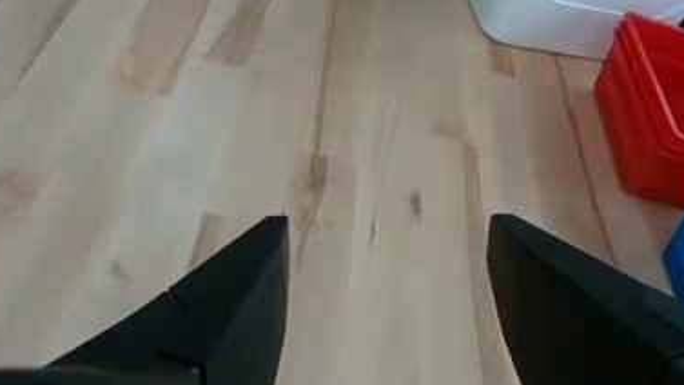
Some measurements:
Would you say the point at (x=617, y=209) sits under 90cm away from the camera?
Yes
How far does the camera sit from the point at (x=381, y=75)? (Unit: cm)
45.3cm
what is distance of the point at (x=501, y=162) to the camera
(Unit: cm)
42.6cm
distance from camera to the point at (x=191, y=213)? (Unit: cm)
33.1cm
